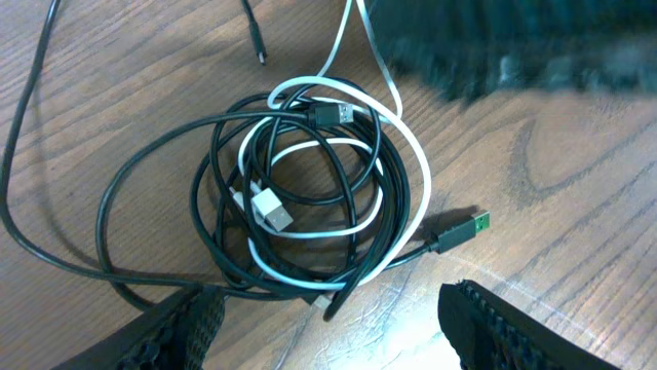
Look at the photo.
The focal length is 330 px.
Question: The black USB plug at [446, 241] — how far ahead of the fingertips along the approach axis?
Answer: 0.093 m

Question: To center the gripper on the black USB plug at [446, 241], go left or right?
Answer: right

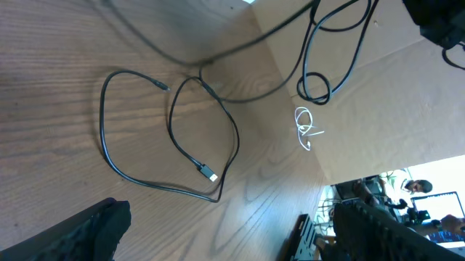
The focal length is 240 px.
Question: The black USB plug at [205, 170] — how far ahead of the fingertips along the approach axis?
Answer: 0.281 m

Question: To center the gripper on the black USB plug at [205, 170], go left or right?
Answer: left

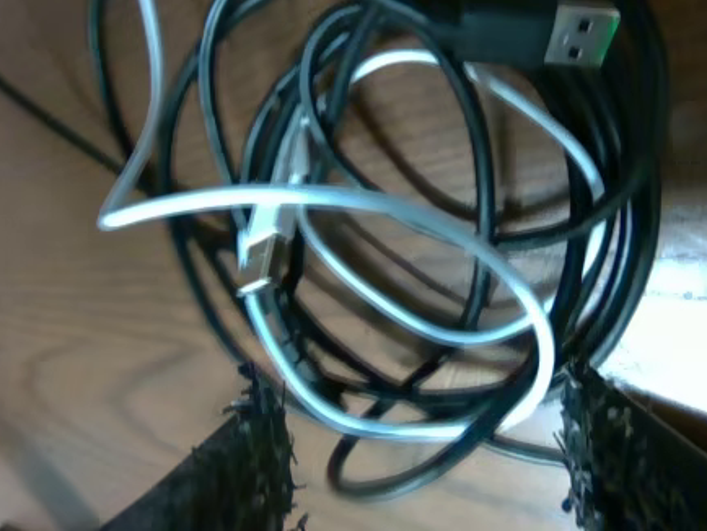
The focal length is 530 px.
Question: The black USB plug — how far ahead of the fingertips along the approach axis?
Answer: 0.038 m

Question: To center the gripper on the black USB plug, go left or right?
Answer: right

